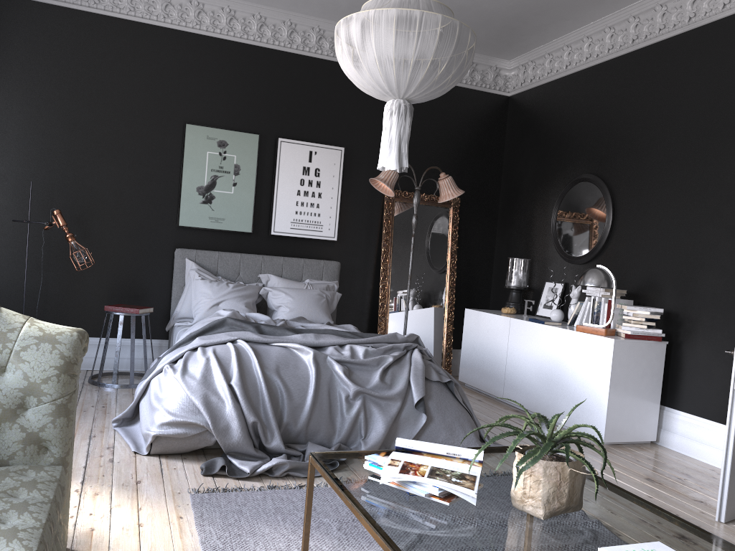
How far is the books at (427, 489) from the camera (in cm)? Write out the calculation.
Edges: (368, 478), (475, 503)
True size ≈ 38.7 cm
Size in pixels = sqrt((475 - 368)^2 + (503 - 478)^2) = 110 px
Focal length ≈ 640 px
Depth = focal length * true size / size in pixels = 640 * 38.7 / 110 = 225.2 cm
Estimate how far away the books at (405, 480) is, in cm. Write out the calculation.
Edges: (364, 461), (447, 487)
True size ≈ 30.9 cm
Size in pixels = sqrt((447 - 364)^2 + (487 - 461)^2) = 87 px
Depth = focal length * true size / size in pixels = 640 * 30.9 / 87 = 227.3 cm
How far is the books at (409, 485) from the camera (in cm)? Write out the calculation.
Edges: (370, 475), (447, 496)
True size ≈ 28.1 cm
Size in pixels = sqrt((447 - 370)^2 + (496 - 475)^2) = 80 px
Depth = focal length * true size / size in pixels = 640 * 28.1 / 80 = 224.8 cm
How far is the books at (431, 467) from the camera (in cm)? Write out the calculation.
Edges: (388, 456), (479, 480)
True size ≈ 32.6 cm
Size in pixels = sqrt((479 - 388)^2 + (480 - 456)^2) = 94 px
Depth = focal length * true size / size in pixels = 640 * 32.6 / 94 = 222.0 cm
